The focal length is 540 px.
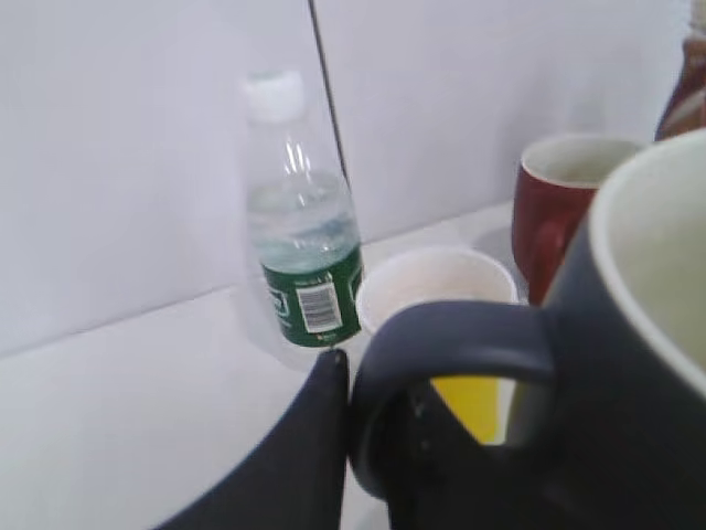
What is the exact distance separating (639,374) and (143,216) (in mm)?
370

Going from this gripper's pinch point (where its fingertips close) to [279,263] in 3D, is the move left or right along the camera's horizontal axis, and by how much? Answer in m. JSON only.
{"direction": "left", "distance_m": 0.042}

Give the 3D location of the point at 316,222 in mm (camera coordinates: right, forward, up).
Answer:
(-19, 283, 12)

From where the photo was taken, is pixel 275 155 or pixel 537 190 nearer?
pixel 275 155

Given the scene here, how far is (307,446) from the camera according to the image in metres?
0.08

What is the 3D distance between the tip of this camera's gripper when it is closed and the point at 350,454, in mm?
22

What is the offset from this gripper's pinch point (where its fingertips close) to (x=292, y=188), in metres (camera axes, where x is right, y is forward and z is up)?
(-0.034, 0.160, 0.065)

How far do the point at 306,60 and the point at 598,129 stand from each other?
271 mm

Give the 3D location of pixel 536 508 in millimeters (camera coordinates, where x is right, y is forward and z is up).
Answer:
(22, 65, -31)

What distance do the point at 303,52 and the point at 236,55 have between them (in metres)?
0.04

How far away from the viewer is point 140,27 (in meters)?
0.33

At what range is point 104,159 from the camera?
358 millimetres

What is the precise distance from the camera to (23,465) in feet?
1.00

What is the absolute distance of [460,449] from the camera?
79mm

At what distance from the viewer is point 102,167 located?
36.0 cm

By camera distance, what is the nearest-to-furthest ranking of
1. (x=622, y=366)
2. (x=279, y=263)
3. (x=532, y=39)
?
(x=622, y=366) → (x=279, y=263) → (x=532, y=39)

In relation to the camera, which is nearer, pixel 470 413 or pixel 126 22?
pixel 470 413

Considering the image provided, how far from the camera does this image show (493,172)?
0.47 metres

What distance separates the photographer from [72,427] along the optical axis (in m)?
0.33

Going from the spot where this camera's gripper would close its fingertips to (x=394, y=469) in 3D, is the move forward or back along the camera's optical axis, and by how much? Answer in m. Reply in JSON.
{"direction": "back", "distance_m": 0.028}

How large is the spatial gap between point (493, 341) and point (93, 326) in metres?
0.40

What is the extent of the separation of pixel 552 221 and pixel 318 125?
18.1cm

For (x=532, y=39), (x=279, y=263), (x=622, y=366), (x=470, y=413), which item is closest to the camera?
(x=622, y=366)

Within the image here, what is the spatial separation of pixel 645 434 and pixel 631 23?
18.50 inches

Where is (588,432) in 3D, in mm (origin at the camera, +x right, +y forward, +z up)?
(31, 72, -24)

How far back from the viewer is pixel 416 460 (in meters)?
0.08

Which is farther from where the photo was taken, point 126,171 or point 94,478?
point 126,171
